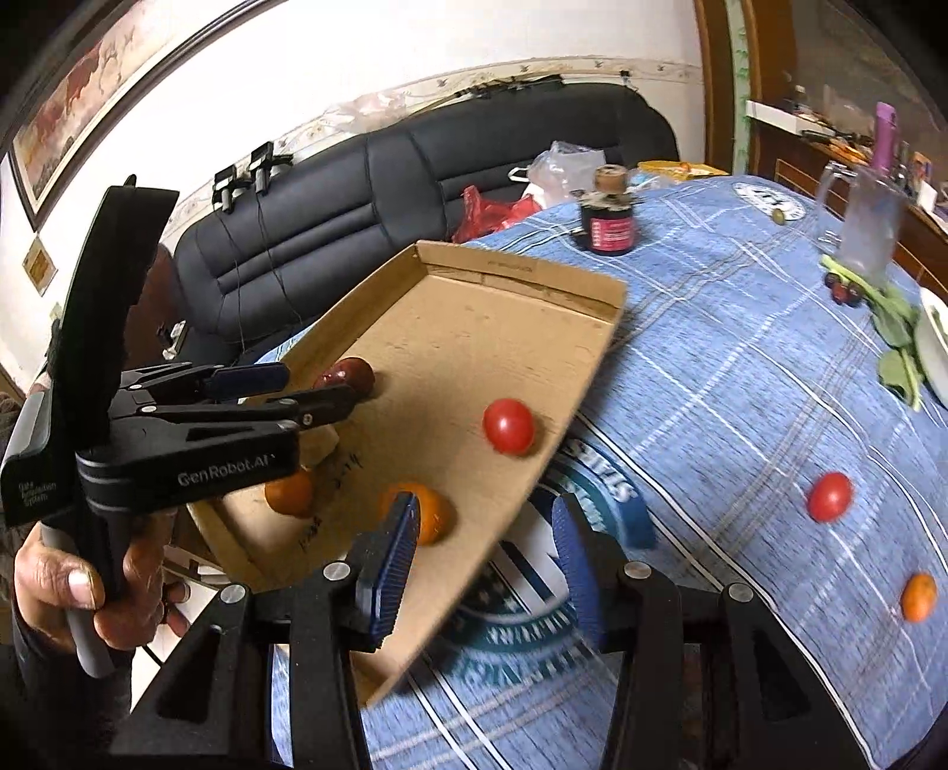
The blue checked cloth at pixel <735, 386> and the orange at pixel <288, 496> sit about 299 mm from each other.
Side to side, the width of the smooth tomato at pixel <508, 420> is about 28 mm.
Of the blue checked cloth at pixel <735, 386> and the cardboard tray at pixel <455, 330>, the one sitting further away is the cardboard tray.
